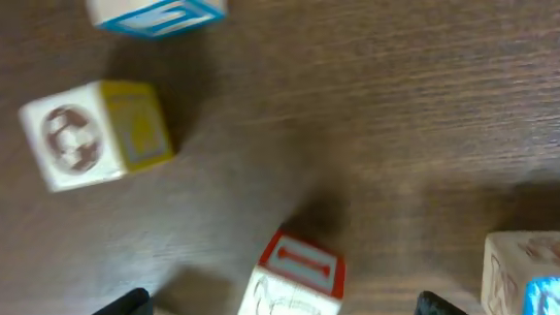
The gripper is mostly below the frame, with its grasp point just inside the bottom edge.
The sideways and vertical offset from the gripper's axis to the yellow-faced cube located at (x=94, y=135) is 5.8 centimetres to the left and 4.2 centimetres up.
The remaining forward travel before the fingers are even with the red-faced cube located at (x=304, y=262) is 2.2 centimetres.
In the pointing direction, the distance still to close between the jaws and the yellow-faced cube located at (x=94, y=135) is 2.9 centimetres.
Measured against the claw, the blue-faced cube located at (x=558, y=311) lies right.
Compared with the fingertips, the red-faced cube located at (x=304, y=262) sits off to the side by 0.8 centimetres to the right.
